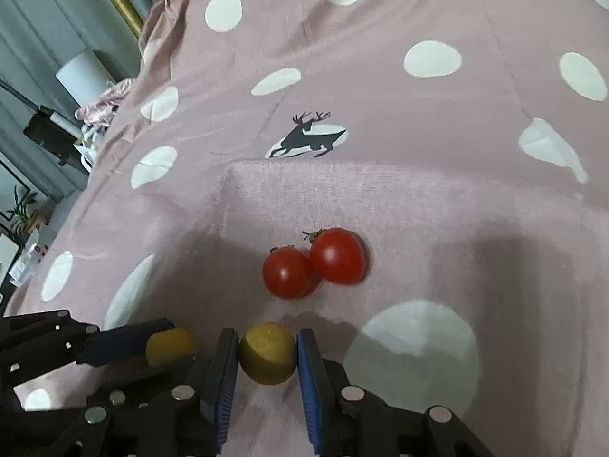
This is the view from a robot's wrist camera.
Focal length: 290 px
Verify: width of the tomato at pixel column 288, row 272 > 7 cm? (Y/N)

N

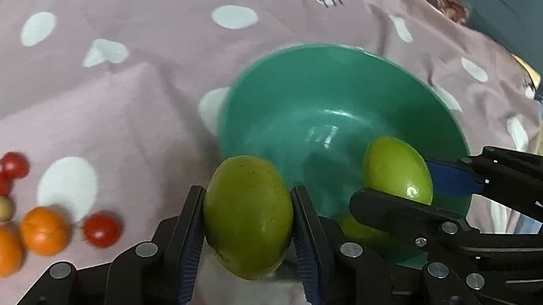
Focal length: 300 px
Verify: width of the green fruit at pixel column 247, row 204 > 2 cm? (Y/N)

Y

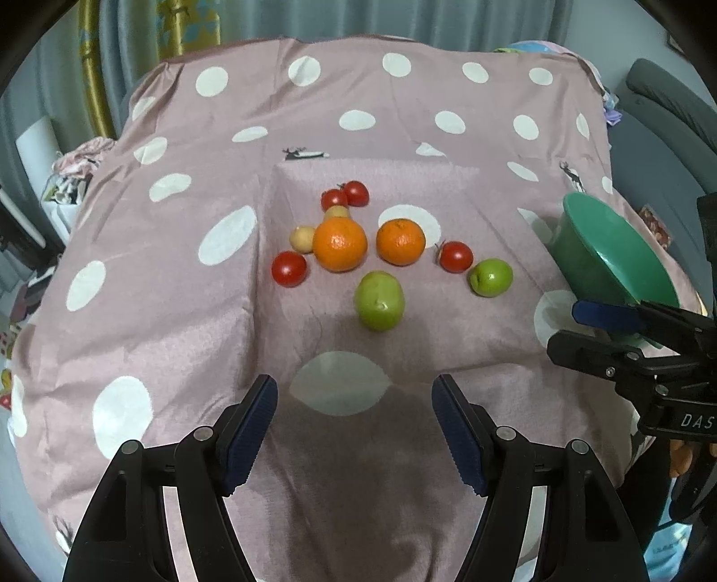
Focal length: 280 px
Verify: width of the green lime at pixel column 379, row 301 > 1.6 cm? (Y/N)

Y

